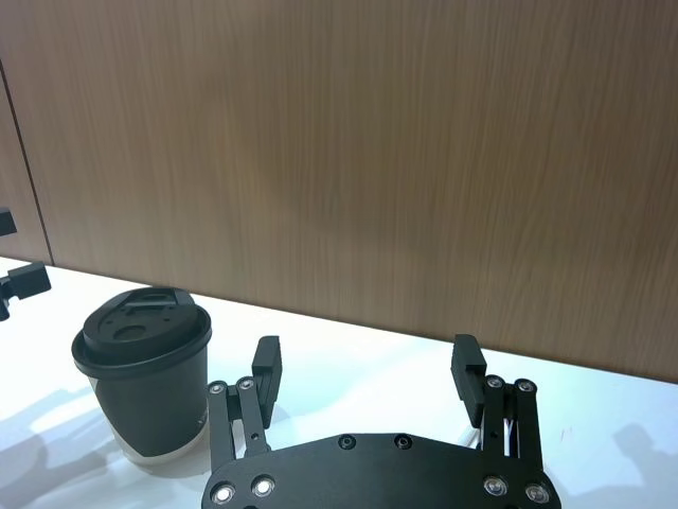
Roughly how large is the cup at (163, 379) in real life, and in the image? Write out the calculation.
Actual size: about 12.1 cm
Endpoints: (117, 295), (197, 441)
Size in pixels = sqrt((197 - 117)^2 + (441 - 295)^2) = 166 px
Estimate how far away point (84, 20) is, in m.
0.451
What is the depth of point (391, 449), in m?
0.114
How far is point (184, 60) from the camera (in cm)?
43.2
